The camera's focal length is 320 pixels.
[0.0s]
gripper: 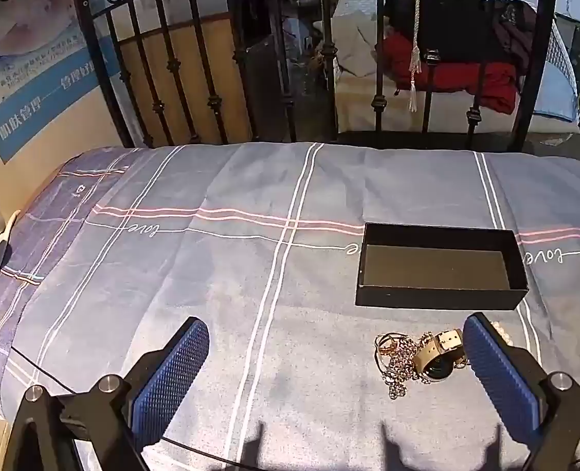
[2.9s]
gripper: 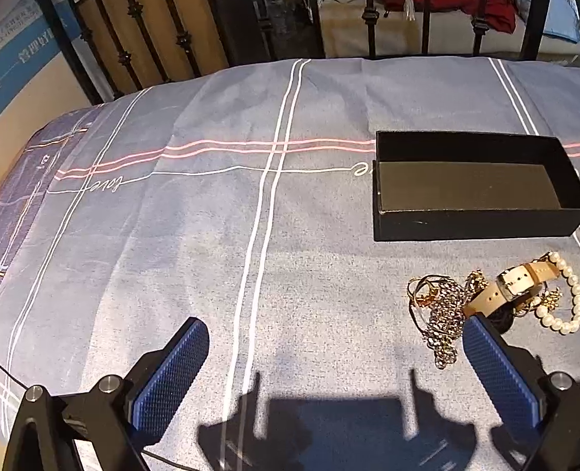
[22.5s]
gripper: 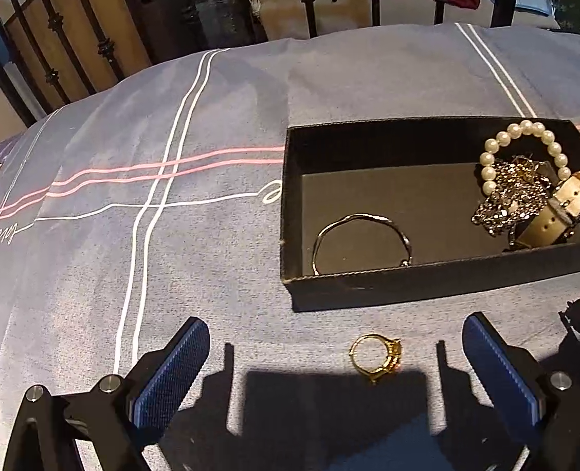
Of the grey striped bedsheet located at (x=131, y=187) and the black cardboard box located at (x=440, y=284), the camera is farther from the grey striped bedsheet.
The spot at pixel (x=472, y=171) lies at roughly eighteen centimetres from the camera.
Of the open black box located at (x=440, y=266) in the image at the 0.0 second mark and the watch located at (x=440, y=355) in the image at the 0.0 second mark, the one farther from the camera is the open black box.
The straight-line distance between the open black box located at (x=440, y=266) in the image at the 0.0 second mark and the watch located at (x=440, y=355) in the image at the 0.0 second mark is fifteen centimetres.
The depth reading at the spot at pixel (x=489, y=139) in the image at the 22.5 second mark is sixteen centimetres.
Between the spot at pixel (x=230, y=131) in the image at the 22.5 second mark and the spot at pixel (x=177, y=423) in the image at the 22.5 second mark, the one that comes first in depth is the spot at pixel (x=177, y=423) in the image at the 22.5 second mark.
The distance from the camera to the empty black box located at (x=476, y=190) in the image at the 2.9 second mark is twenty-six centimetres.
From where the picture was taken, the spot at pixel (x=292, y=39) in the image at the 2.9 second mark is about one hundred fifty-one centimetres away.
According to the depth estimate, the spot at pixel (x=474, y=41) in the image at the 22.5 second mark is twenty-six centimetres from the camera.
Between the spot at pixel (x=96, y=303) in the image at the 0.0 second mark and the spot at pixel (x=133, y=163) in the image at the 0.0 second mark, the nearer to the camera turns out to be the spot at pixel (x=96, y=303) in the image at the 0.0 second mark.
